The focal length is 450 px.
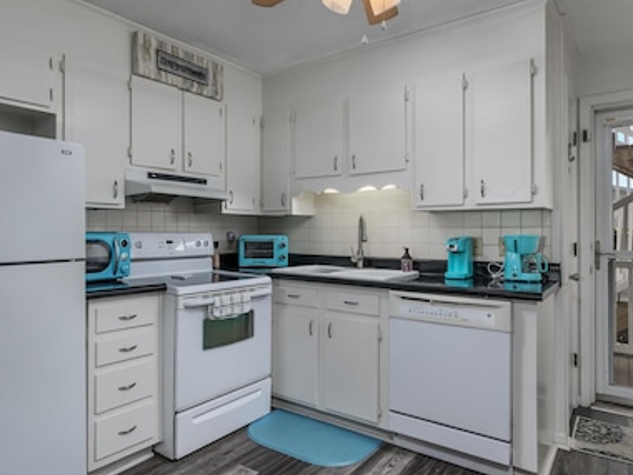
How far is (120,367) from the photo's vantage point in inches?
89.6

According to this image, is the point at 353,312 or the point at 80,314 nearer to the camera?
the point at 80,314

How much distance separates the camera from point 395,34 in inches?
114

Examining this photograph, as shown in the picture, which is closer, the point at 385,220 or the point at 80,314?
the point at 80,314

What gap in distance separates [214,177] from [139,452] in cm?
181

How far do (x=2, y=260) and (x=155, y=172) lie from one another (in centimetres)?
129

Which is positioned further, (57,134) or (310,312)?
(310,312)

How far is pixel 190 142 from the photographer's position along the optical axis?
3.07 metres

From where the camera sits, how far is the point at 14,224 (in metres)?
1.72

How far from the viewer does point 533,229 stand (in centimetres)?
277

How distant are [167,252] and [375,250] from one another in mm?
1502

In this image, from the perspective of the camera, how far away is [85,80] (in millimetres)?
2499

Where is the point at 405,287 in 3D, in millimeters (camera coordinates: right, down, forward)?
(487, 272, 2500)

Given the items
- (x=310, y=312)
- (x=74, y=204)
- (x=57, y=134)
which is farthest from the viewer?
(x=310, y=312)

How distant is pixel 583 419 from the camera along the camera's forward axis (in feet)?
9.90

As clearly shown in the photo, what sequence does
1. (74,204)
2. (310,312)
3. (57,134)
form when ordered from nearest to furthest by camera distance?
(74,204) < (57,134) < (310,312)

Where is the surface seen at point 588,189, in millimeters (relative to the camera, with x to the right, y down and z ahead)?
(1883, -339, 3170)

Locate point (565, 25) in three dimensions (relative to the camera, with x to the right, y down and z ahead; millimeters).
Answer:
(1515, -1294, 2768)

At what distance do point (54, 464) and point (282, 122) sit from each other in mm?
2634

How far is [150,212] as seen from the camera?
3.08 meters

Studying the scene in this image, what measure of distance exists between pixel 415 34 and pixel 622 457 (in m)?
2.72

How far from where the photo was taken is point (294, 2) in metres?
2.51

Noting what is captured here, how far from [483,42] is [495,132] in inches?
21.1
